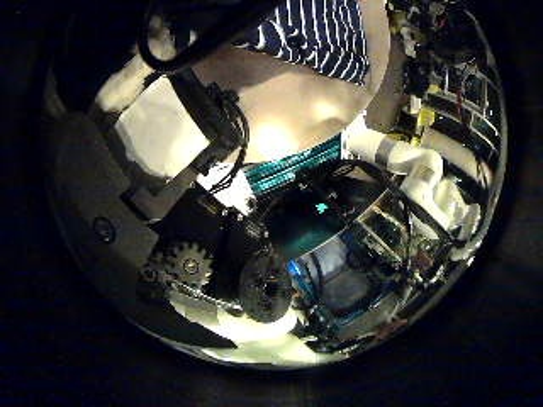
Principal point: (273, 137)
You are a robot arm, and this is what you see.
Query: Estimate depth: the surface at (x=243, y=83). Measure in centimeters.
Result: The depth is 18.1 centimeters.
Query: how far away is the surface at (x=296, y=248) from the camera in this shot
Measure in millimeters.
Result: Approximately 229 millimeters.
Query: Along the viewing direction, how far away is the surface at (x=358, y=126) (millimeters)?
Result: It's 396 millimeters away.
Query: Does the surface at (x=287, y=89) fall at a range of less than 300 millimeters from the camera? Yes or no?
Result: yes
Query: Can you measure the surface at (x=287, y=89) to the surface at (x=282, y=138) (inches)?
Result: 3.5 inches
